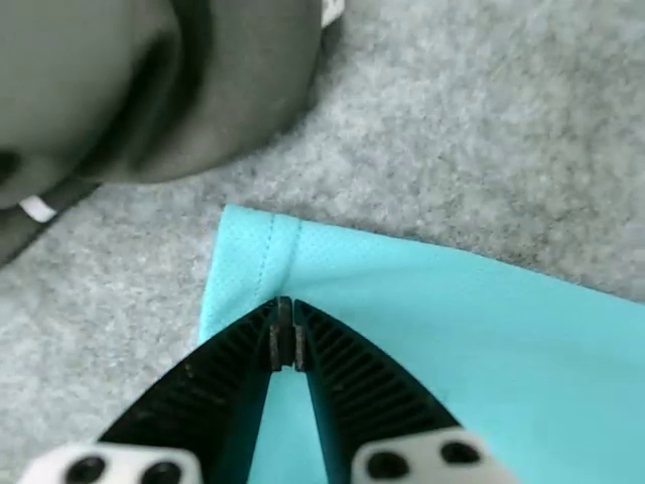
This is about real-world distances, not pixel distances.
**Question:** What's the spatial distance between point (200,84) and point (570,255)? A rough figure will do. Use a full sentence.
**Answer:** A straight line from point (200,84) to point (570,255) would be 10cm long.

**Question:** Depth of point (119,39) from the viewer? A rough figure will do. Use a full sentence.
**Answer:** In camera coordinates, point (119,39) has a depth of 7cm.

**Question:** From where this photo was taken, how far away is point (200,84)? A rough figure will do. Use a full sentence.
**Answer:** Looking through the camera, point (200,84) is about 9cm away.

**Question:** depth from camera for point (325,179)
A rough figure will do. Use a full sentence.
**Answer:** Point (325,179) is at a depth of 12cm.

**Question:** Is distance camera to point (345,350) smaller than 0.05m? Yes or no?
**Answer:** no

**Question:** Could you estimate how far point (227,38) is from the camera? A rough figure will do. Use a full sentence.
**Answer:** From the viewpoint of this photo, point (227,38) is 8cm away.

